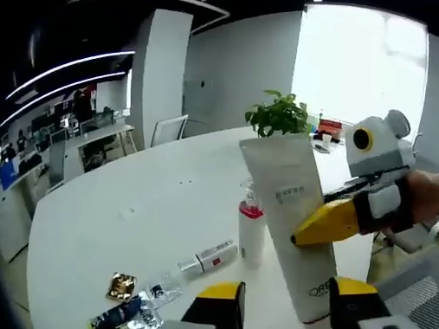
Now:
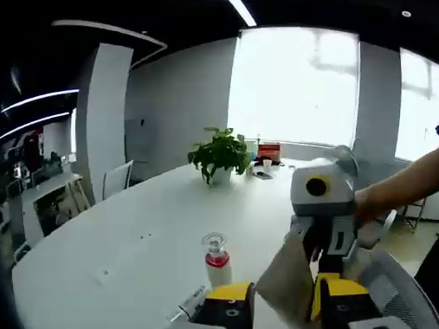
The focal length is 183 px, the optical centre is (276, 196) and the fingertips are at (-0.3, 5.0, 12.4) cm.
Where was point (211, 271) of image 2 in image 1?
[243, 221]
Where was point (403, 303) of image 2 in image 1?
out of view
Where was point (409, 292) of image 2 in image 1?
out of view
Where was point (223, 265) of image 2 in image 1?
[258, 216]
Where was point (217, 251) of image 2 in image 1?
[254, 200]
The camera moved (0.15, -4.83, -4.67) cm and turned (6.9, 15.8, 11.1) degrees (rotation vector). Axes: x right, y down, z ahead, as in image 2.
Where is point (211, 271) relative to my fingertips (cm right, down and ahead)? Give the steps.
In image 1: (243, 221)
Lens distortion: too large to triangulate
Estimated depth ≈ 30.1 cm
Right of the camera ≈ -11.9 cm
Down from the camera ≈ 13.7 cm
Offset = (right, down, depth) - fingertips = (-11.9, 13.7, 30.1) - (-0.3, 5.0, 12.4) = (-11.6, 8.7, 17.7) cm
Would the fingertips close on that exact spot? no
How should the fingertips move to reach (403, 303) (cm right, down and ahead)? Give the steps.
In image 1: out of view, so can't triangulate
Estimated depth ≈ 21.1 cm
Right of the camera ≈ 21.2 cm
Down from the camera ≈ 17.9 cm
Offset = (right, down, depth) - fingertips = (21.2, 17.9, 21.1) - (-0.3, 5.0, 12.4) = (21.5, 12.9, 8.7) cm
Would the fingertips close on that exact spot? no
